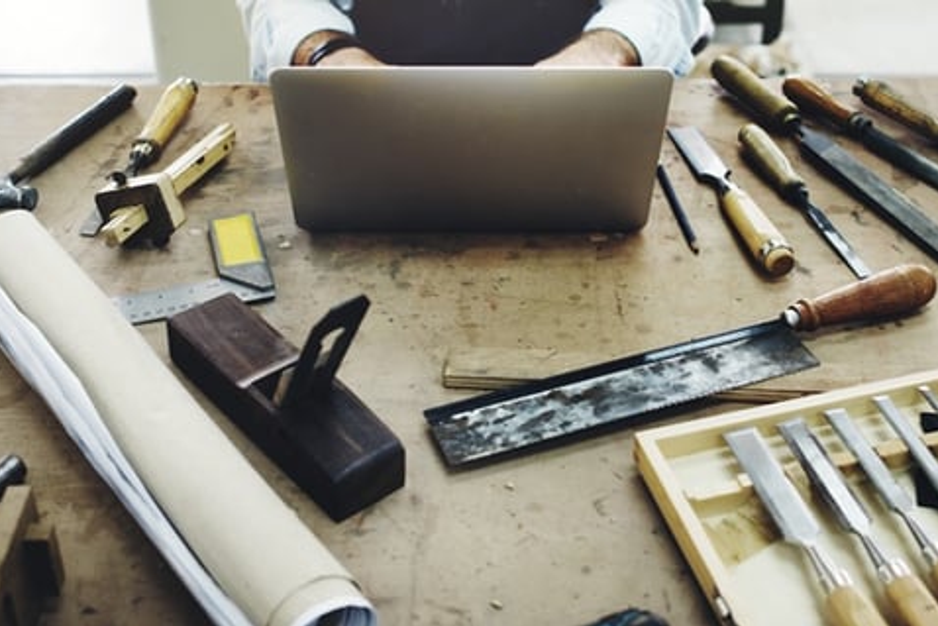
The laptop @ (471, 146) is how far from the camera (centimetres)?

104.7cm

What's the camera's distance to the metal ruler @ (124, 303) (centimetres)?

101.7cm

What's the range from the camera to pixel (605, 183) (centimetres)?

108.5cm

quick q: the rolled-up blueprint paper @ (167, 462) under 39cm from the cam? (Y/N)

N

Farther one, pixel (615, 570) or pixel (538, 313)?

pixel (538, 313)

Could you estimate how far pixel (354, 477) is from the camera (centimetres)?

84.1cm

The metal ruler @ (124, 303) from the laptop @ (471, 146), distance (centimetres)?

32.0cm

